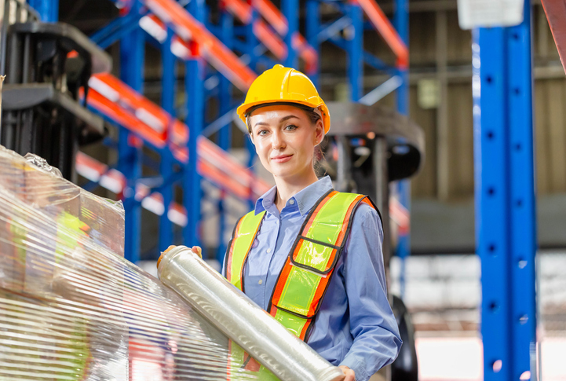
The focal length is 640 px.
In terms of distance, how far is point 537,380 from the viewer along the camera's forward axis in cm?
278

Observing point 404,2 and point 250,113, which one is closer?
point 250,113

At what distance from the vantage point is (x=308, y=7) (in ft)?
36.7

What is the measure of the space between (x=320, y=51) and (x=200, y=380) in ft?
63.0

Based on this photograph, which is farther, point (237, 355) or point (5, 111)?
point (5, 111)

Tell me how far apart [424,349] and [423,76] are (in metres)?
11.1

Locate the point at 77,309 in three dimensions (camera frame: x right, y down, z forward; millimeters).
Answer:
(-461, 265, 1438)

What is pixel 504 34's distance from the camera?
3.04m

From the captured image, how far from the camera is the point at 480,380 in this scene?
6902 millimetres

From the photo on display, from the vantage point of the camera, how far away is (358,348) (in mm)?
1649

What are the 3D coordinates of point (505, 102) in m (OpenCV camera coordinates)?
(1.04, -0.41, 3.00)

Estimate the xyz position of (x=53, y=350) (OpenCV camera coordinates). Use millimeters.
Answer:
(-491, 343, 1375)

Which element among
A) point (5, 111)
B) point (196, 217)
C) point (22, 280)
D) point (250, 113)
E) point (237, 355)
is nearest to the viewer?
point (22, 280)

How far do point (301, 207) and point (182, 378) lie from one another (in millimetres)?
638

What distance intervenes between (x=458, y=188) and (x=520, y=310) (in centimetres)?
1629

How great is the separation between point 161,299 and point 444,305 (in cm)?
1703

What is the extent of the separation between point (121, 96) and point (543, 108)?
1505cm

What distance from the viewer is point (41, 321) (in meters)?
1.35

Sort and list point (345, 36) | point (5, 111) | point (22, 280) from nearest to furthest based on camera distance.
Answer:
point (22, 280) < point (5, 111) < point (345, 36)

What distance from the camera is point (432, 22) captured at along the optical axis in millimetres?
19656

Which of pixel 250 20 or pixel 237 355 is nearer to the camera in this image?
pixel 237 355

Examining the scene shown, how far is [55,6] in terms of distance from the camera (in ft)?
14.4

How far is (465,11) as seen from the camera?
294 centimetres
